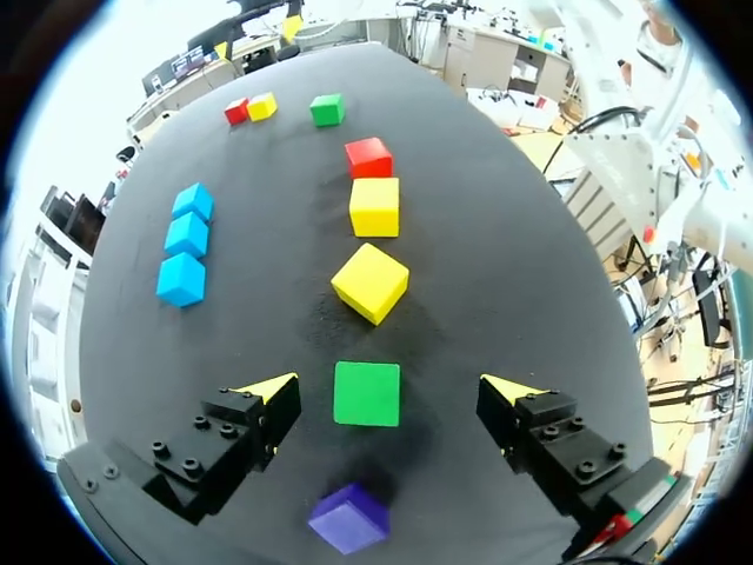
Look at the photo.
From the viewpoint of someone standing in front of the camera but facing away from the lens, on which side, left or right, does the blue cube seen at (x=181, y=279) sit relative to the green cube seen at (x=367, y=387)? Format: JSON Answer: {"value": "left"}
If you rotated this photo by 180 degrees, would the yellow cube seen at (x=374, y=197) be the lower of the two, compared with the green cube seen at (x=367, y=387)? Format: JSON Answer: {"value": "yes"}
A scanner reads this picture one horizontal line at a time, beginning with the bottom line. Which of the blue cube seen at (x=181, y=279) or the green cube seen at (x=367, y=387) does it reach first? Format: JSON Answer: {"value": "the green cube"}
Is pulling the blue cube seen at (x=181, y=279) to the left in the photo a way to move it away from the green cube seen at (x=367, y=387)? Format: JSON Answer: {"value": "yes"}
